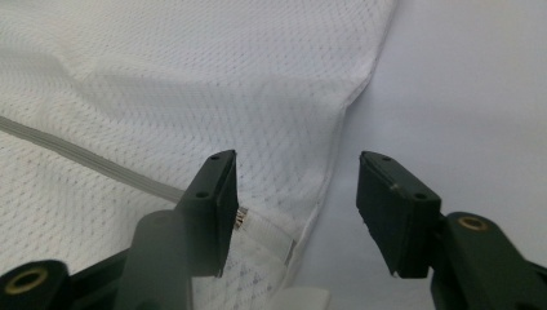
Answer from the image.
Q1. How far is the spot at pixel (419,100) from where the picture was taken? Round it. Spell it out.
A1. seventeen centimetres

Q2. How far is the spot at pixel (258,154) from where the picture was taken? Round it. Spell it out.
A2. seventeen centimetres

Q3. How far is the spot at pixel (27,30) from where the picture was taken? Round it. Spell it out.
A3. twenty-seven centimetres

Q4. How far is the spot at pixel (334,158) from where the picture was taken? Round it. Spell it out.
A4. sixteen centimetres

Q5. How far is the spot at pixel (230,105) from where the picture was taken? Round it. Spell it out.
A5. nineteen centimetres

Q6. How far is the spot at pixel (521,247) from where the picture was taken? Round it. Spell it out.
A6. thirteen centimetres

